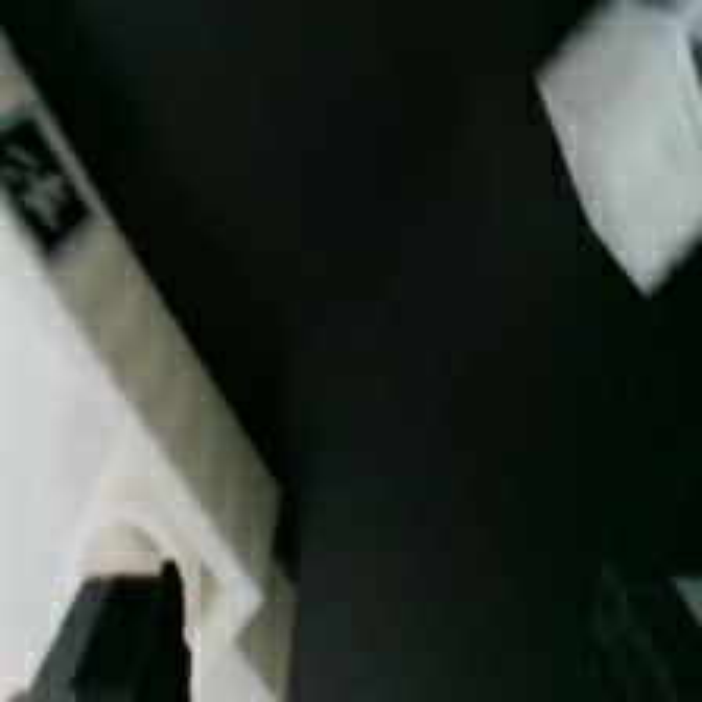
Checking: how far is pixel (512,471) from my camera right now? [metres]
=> 0.162m
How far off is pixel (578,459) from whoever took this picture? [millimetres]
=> 161mm
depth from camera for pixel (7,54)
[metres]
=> 0.125m
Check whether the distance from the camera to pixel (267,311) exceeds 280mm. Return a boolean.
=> false
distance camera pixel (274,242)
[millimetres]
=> 141mm
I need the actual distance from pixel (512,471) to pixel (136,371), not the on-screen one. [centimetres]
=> 11.4cm
